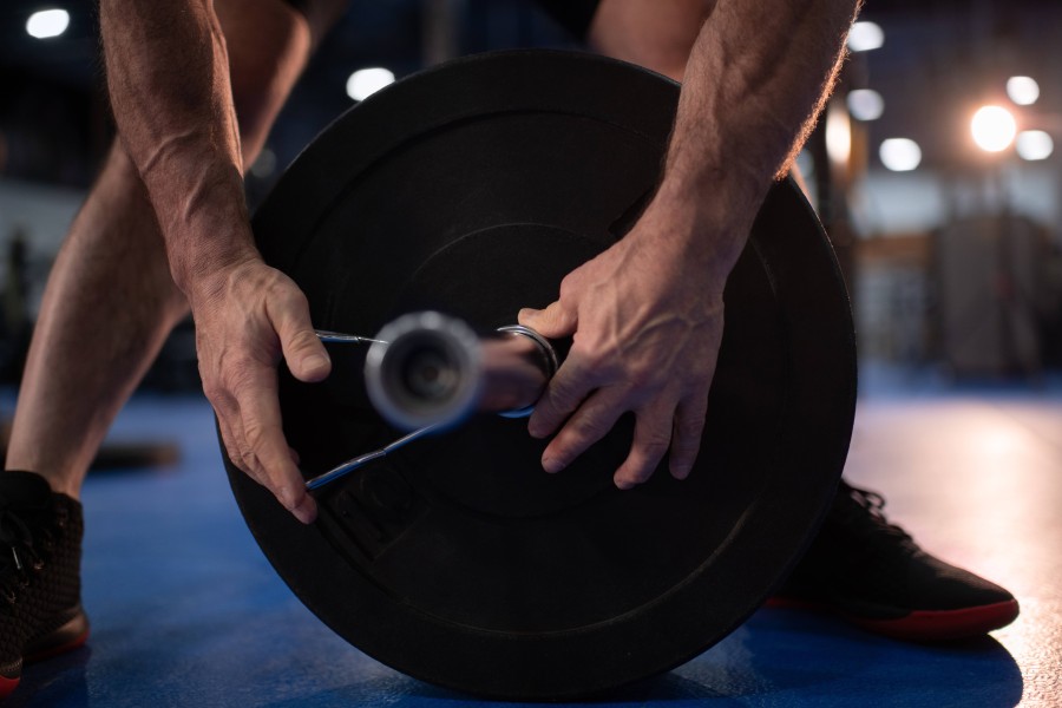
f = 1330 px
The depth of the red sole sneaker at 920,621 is 0.987 m.
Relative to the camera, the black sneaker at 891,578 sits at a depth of 1.021 m.
